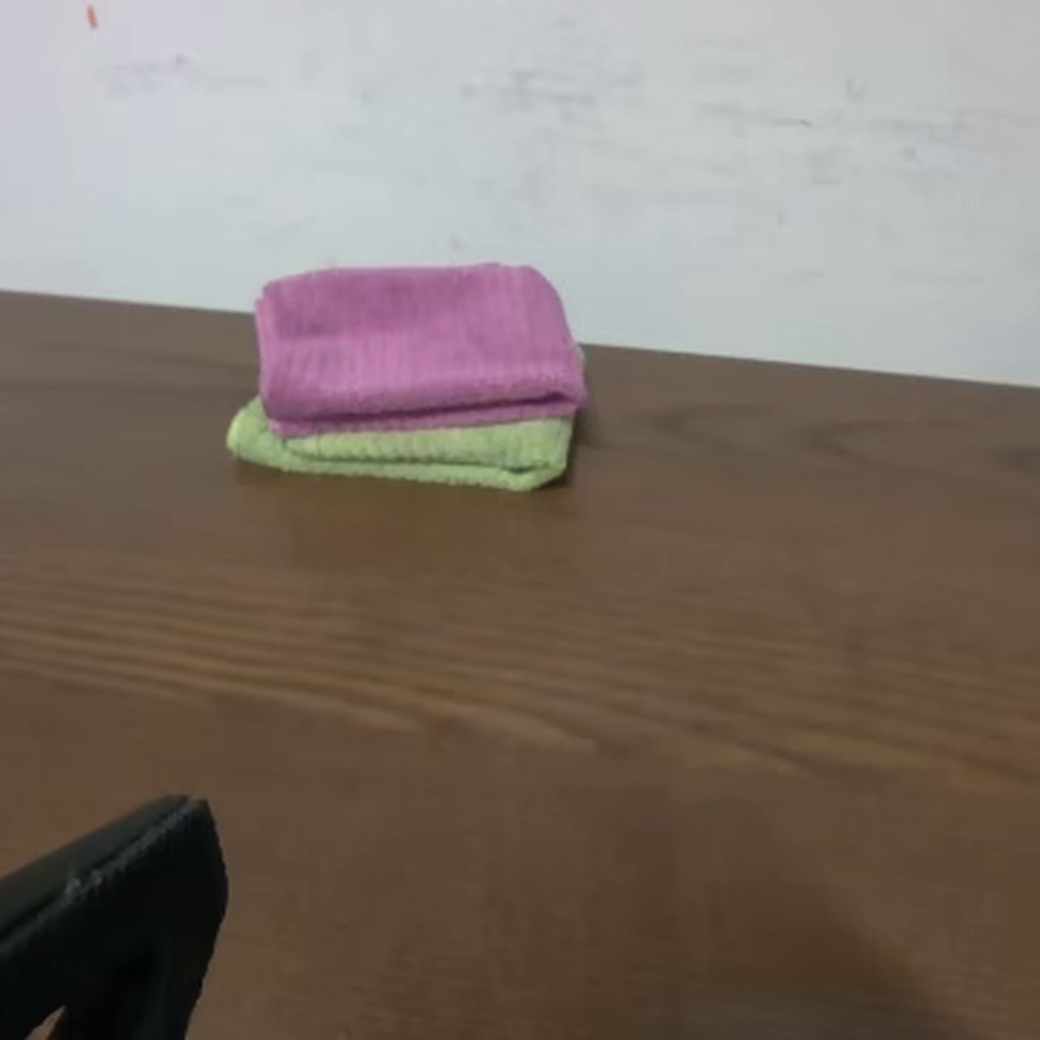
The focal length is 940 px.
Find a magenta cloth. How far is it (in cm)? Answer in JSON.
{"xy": [403, 348], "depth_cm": 46.7}
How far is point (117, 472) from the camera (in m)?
0.46
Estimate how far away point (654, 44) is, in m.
0.56
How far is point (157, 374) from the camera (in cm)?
55.1
